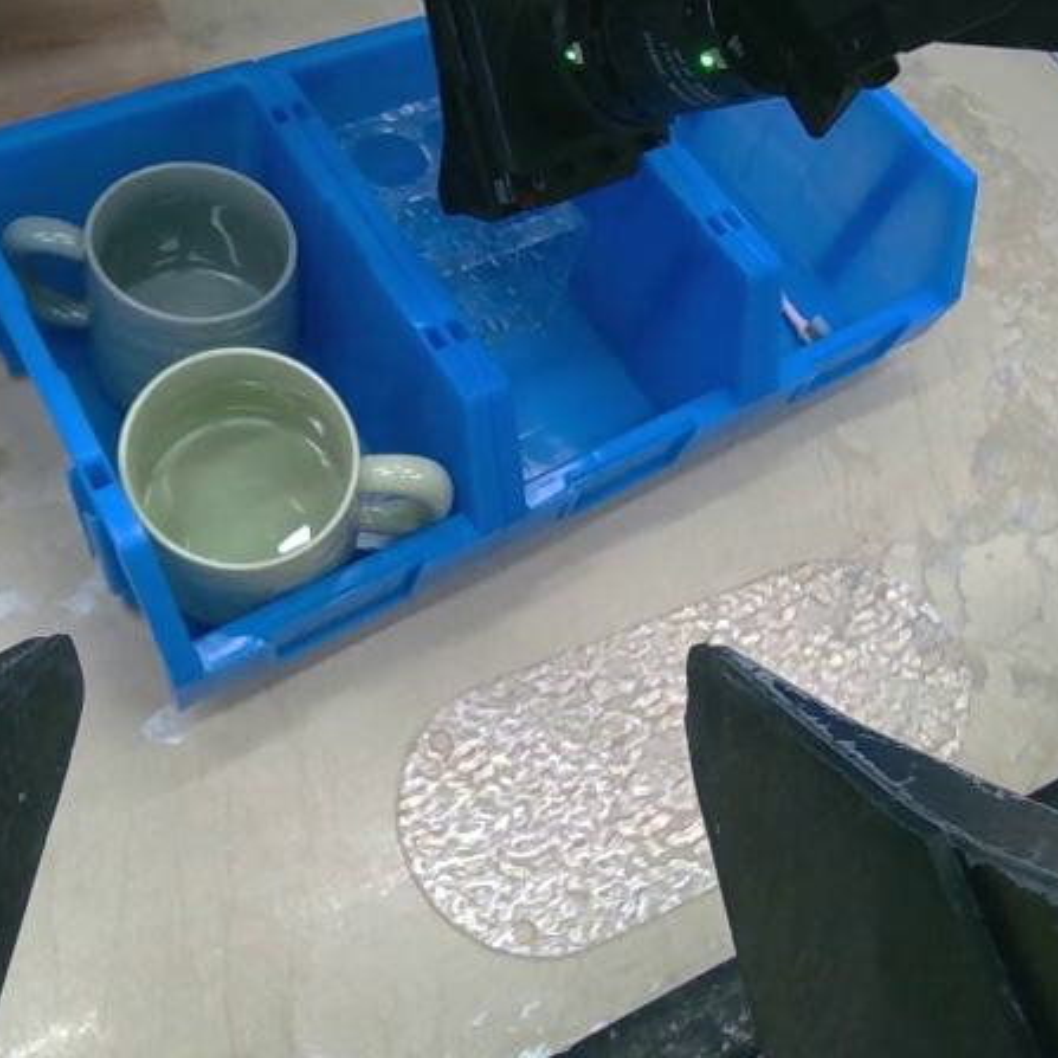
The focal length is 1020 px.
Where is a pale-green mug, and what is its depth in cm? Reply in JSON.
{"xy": [259, 491], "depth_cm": 42.9}
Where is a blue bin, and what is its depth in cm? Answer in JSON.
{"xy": [559, 384], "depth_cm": 54.7}
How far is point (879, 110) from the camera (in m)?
0.538
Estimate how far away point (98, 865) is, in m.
0.404
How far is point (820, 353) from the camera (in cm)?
51.4
